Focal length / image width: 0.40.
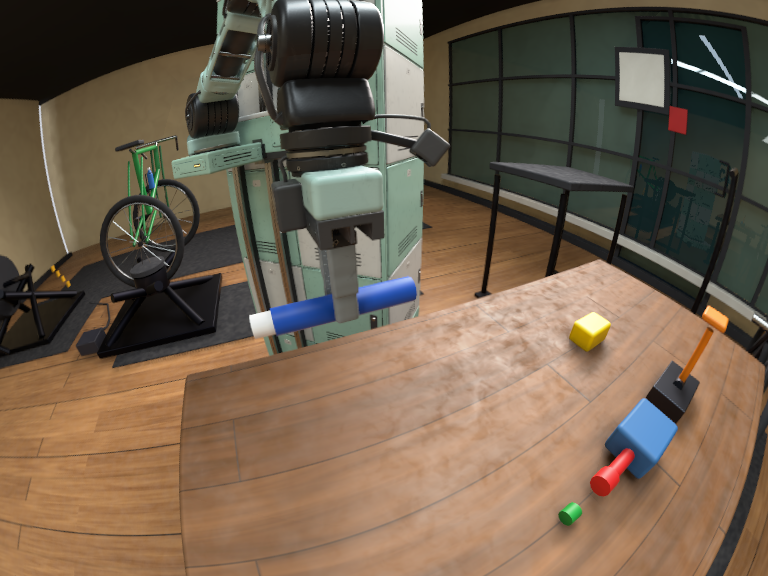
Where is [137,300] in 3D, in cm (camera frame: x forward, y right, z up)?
(180.8, -190.5, -9.7)

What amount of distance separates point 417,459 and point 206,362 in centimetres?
171.0

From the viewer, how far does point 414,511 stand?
30.7 cm

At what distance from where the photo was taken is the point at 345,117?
183 millimetres

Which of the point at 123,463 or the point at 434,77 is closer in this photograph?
the point at 123,463

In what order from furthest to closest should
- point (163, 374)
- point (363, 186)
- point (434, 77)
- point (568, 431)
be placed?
1. point (434, 77)
2. point (163, 374)
3. point (568, 431)
4. point (363, 186)

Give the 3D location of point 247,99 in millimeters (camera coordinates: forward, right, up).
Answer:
(691, -390, 538)

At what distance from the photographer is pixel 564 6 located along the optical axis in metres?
2.11

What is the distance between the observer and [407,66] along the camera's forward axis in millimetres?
675

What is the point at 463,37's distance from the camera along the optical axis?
3.77 meters

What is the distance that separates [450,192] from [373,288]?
5579 mm

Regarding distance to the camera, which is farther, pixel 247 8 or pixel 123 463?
pixel 123 463

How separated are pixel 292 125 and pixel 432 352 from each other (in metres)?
0.49

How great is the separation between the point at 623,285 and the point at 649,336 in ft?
0.93

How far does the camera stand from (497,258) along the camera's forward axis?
9.375 feet

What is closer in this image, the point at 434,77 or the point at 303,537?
the point at 303,537

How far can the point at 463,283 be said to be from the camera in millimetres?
2429

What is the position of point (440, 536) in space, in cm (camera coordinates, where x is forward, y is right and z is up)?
(27.4, 6.8, -29.7)

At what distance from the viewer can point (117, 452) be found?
3.166 ft

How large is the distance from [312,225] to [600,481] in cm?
44.1

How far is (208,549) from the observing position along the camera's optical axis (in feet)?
0.77

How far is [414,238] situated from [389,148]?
0.39 m

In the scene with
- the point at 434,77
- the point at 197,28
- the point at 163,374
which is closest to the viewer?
the point at 163,374
